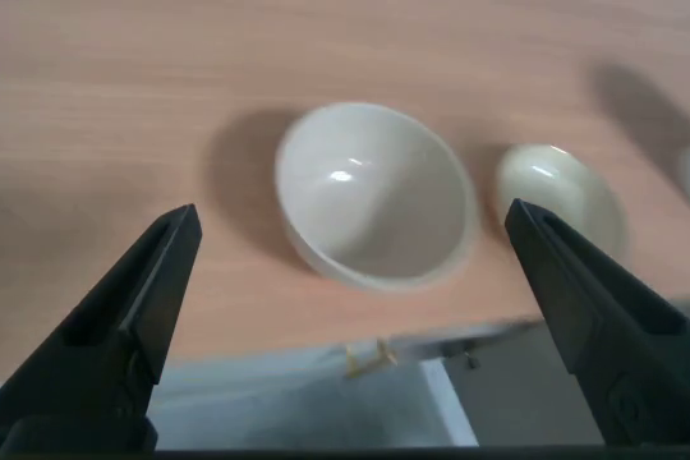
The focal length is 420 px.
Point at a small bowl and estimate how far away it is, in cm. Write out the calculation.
Pixel: (543, 176)
Edges: (497, 176), (624, 214)
Size in the image = sqrt((624 - 497)^2 + (214 - 176)^2) = 133 px
Real size: about 12.5 cm
Distance = focal length * real size / size in the image = 420 * 12.5 / 133 = 39.5 cm
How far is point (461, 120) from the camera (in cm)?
42.6
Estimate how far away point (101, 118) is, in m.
0.31
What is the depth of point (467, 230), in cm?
27.2
